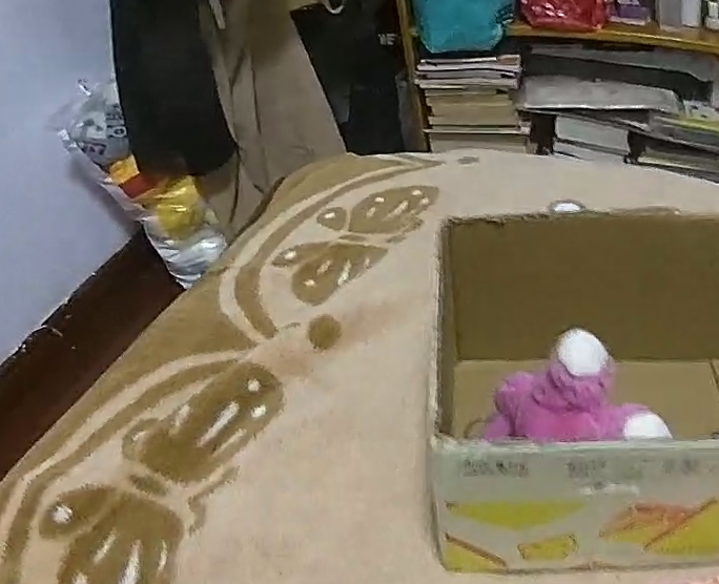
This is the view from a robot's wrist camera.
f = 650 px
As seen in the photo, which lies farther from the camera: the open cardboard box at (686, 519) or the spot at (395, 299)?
The spot at (395, 299).
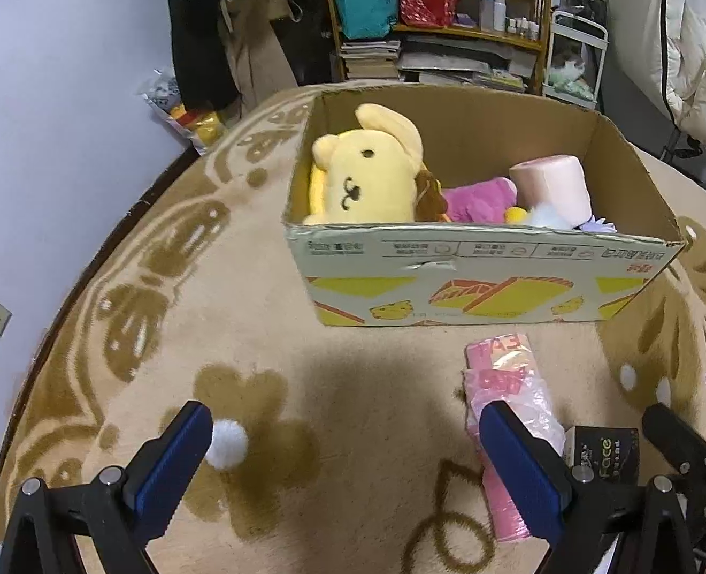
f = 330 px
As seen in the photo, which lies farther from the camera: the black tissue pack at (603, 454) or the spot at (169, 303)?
The spot at (169, 303).
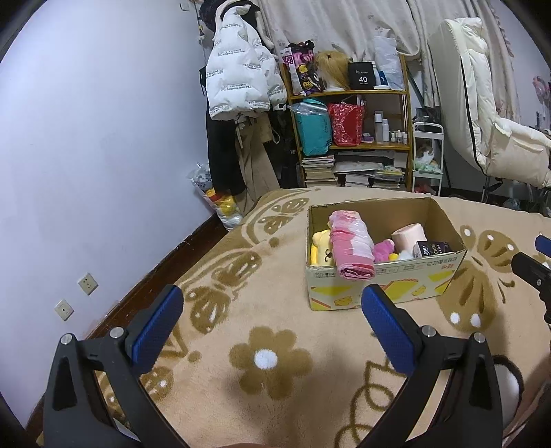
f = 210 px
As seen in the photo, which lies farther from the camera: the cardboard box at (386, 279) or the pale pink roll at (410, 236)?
The pale pink roll.
